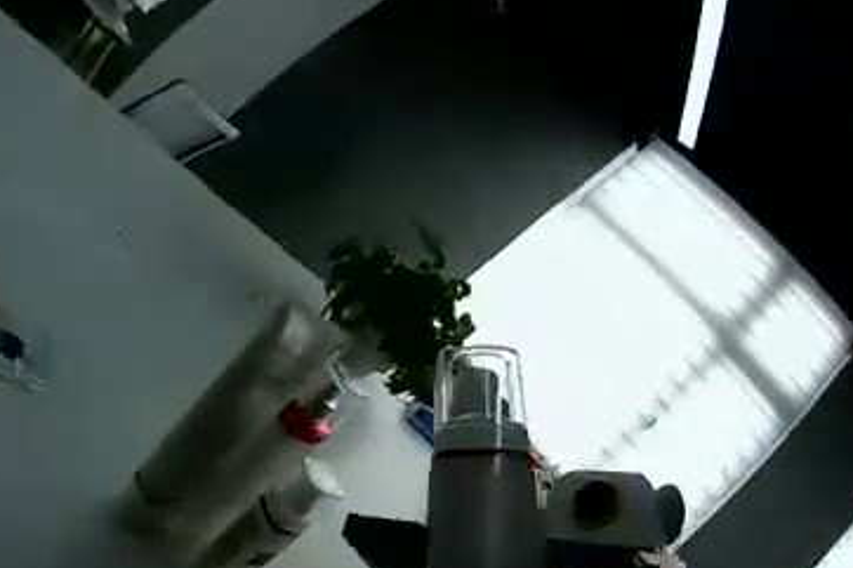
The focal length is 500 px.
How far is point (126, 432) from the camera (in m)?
0.30
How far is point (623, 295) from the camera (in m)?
2.56
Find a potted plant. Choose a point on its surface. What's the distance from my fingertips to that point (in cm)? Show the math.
Where the fingertips would meet: at (472, 548), depth ≈ 12.4 cm
Potted plant: at (394, 305), depth ≈ 101.0 cm
Forward = object depth - fingertip depth = 101.0 - 12.4 = 88.6 cm
Right of the fingertips ≈ -17.6 cm
Down from the fingertips ≈ -15.5 cm
Total distance = √(forward² + right² + down²) = √(88.6² + (-17.6)² + (-15.5)²) = 91.7 cm
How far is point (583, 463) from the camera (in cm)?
239.3
